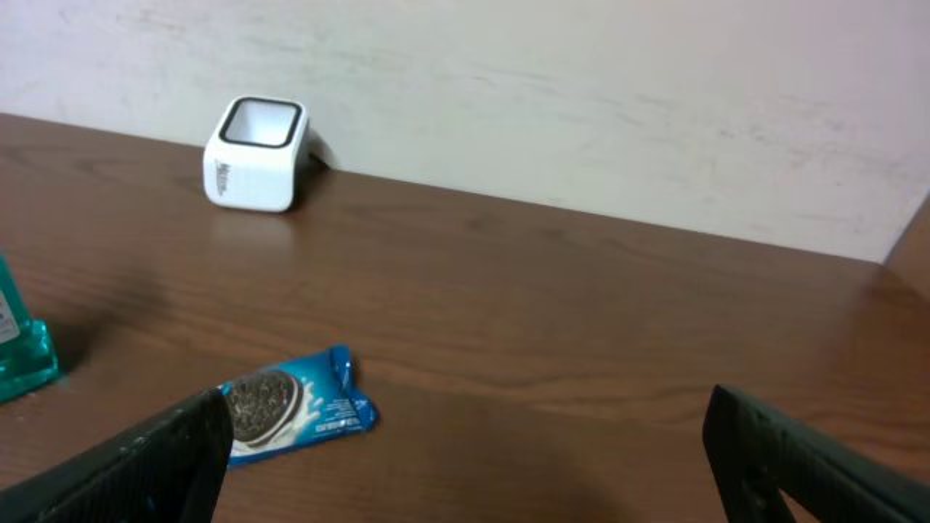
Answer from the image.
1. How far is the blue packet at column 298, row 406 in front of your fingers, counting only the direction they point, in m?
Approximately 0.127 metres
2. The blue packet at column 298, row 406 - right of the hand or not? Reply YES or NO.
NO
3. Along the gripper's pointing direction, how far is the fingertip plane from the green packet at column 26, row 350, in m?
Approximately 0.141 metres
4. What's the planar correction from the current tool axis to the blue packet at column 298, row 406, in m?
0.089 metres left, 0.108 metres down
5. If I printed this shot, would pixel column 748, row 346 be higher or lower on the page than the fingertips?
Higher
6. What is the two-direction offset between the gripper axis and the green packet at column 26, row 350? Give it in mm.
242 millimetres left, 83 millimetres down
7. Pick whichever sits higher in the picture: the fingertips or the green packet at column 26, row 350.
The green packet at column 26, row 350
